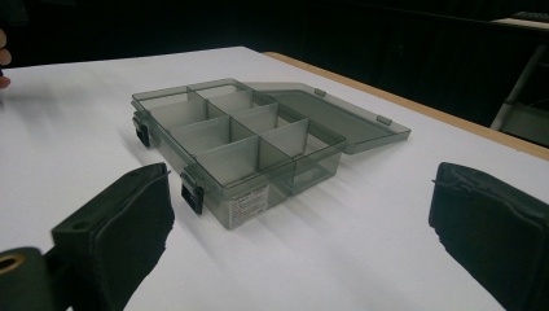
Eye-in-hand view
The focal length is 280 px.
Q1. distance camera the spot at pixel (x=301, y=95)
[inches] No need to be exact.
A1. Roughly 17 inches.

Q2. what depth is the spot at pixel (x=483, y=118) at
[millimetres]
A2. Approximately 1485 millimetres.

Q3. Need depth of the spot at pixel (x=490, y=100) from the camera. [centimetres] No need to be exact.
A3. Roughly 143 centimetres from the viewpoint.

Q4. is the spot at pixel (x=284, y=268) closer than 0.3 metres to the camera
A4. yes

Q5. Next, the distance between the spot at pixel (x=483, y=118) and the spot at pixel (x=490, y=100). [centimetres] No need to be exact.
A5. roughly 10 centimetres

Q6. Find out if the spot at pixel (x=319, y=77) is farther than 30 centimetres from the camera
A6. yes

